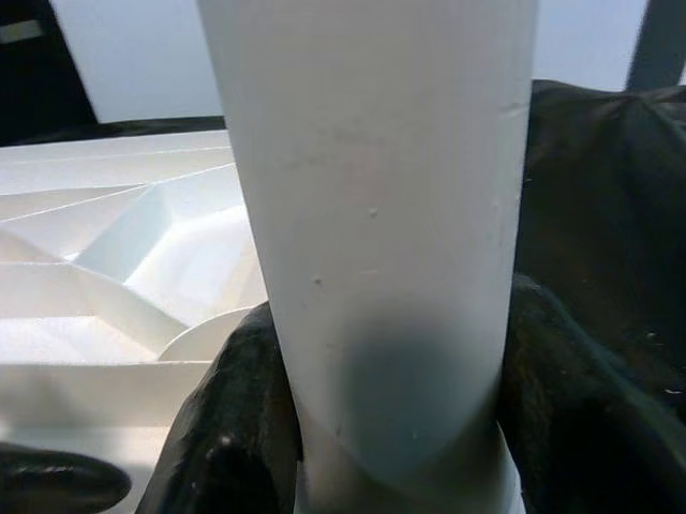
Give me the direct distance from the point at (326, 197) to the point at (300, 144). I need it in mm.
My estimate is 7 mm.

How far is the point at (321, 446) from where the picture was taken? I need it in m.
The point at (321, 446) sits about 0.067 m away.

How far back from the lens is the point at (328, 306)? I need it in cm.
It's 5.7 cm away.

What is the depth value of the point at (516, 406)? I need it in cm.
6.4 cm, roughly.

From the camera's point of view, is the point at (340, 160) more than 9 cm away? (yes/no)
No.

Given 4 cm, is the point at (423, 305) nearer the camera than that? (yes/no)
No.

